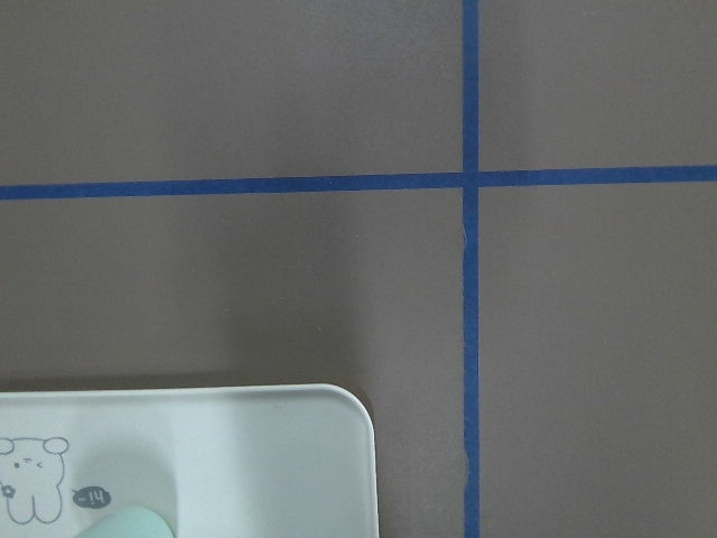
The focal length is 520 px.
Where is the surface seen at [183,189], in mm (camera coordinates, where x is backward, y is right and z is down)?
(-355, -121, -53)

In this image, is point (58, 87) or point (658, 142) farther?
point (58, 87)

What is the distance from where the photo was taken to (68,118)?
1.178 feet

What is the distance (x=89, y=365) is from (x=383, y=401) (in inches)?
8.28

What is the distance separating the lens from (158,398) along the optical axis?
0.361 m

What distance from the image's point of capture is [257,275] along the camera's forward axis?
35.5cm

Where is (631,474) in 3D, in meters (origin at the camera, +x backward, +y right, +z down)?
(-0.345, 0.183, 0.139)

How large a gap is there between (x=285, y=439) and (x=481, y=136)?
24.4cm

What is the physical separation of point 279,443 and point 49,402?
16.8 centimetres

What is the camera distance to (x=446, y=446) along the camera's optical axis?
352mm

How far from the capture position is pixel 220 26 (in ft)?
1.144

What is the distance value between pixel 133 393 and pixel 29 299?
0.103 meters

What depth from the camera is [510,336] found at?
0.346m

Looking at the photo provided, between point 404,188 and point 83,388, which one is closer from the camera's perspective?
point 404,188

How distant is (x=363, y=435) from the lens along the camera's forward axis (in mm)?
352

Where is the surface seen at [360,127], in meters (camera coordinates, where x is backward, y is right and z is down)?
(-0.345, 0.001, -0.094)

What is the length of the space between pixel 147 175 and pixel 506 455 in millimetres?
312

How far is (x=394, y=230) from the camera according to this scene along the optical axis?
34.7cm

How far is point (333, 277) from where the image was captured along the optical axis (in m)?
0.352

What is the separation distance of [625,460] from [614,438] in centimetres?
1.6

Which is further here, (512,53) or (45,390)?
(45,390)
